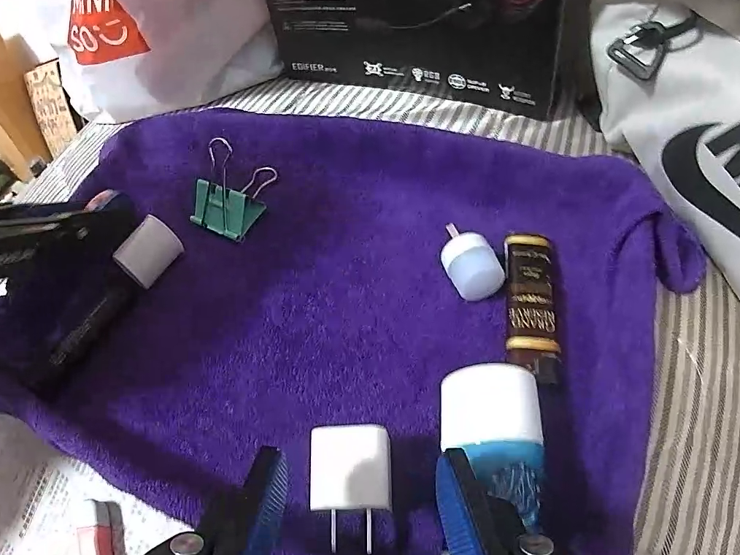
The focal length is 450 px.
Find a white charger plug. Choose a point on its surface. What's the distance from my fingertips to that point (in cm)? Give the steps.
Where the fingertips would meet: pixel (365, 469), depth ≈ 12.9 cm
White charger plug: pixel (350, 470), depth ≈ 14.8 cm
Ahead = object depth − fingertip depth = 14.8 − 12.9 = 1.9 cm
Right of the fingertips ≈ -0.5 cm
Down from the fingertips ≈ 0.6 cm
Distance = √(ahead² + right² + down²) = √(1.9² + (-0.5)² + 0.6²) = 2.1 cm
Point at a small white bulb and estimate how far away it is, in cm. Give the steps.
Position in the image: (473, 266)
Edges: (446, 274), (492, 247)
Size in pixels = √((492 − 446)² + (274 − 247)²) = 53 px
True size ≈ 2.4 cm
Depth = focal length × true size / size in pixels = 450 × 2.4 / 53 = 20.4 cm
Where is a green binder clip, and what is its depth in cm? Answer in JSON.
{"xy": [228, 207], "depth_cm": 23.1}
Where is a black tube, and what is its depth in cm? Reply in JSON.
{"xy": [90, 331], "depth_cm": 21.2}
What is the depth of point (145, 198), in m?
0.269
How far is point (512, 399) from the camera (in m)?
0.141
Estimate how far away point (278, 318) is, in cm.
21.0
